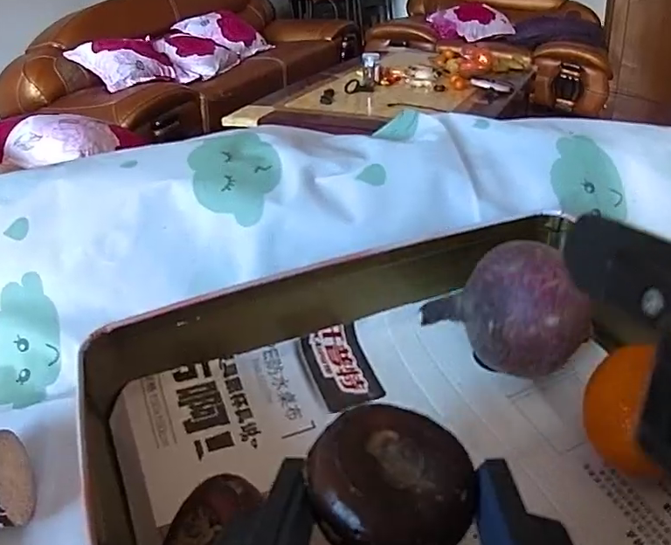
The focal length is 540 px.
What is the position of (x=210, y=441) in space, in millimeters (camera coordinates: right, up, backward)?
(-44, -57, -176)

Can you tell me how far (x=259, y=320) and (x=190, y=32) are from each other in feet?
9.321

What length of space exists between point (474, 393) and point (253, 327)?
0.085 m

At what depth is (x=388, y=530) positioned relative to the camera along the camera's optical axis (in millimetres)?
92

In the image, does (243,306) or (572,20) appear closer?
(243,306)

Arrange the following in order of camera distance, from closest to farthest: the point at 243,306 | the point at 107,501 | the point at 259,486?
the point at 107,501 < the point at 259,486 < the point at 243,306

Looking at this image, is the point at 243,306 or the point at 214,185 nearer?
the point at 243,306

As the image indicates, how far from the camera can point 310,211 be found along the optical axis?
0.759 feet

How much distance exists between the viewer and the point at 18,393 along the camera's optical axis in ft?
0.664

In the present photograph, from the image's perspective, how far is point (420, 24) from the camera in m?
3.222

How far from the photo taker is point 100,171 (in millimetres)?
241

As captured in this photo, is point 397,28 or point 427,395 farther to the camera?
point 397,28

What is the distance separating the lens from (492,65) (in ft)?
6.297

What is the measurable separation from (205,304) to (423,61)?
2.166m

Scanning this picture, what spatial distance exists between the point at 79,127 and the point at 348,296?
123.8 cm

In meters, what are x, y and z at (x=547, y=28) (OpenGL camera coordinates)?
(1.308, 1.624, -3.014)

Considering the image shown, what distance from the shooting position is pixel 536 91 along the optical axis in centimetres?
293.3

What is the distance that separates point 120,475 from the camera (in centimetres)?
15.9

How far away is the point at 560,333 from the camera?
16.3 cm

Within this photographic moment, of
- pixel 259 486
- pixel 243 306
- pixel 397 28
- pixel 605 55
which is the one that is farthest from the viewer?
pixel 397 28

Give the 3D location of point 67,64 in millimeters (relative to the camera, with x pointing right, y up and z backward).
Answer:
(-1202, 954, -2050)

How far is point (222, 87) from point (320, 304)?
2.302 meters

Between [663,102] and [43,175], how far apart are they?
14.815ft
